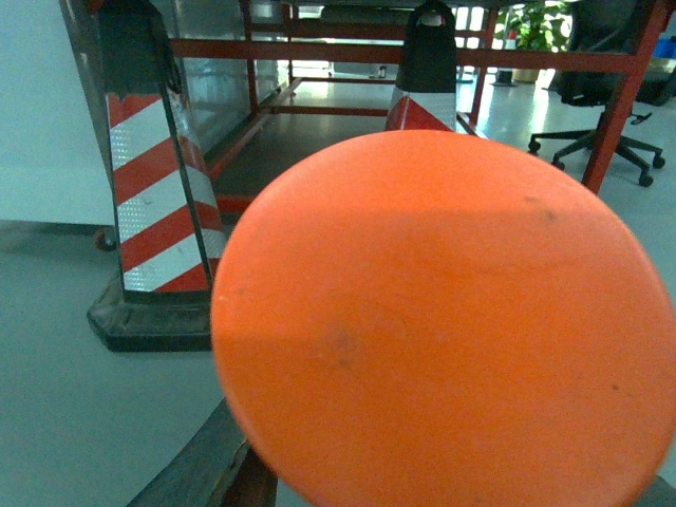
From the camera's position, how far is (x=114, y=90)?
0.741m

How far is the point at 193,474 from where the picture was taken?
6.6cm

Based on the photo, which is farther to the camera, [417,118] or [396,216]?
[417,118]

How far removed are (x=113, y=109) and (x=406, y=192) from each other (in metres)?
0.837

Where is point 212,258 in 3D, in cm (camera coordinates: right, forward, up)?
(-28.6, 92.7, 0.8)

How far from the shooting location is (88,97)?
1008mm

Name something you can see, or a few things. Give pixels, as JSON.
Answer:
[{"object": "orange disc", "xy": [444, 318]}]

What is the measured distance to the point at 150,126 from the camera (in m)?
0.773

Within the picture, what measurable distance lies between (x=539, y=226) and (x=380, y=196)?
2.9cm

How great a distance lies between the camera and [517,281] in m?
0.071

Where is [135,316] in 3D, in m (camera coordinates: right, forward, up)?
(-0.445, 0.906, -0.117)

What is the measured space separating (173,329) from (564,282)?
36.01 inches

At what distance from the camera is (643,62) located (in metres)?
1.006

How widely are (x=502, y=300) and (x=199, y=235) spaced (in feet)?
2.852

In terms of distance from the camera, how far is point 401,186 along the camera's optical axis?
0.080 metres

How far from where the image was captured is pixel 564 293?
0.071 m

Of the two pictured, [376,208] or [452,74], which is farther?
[452,74]
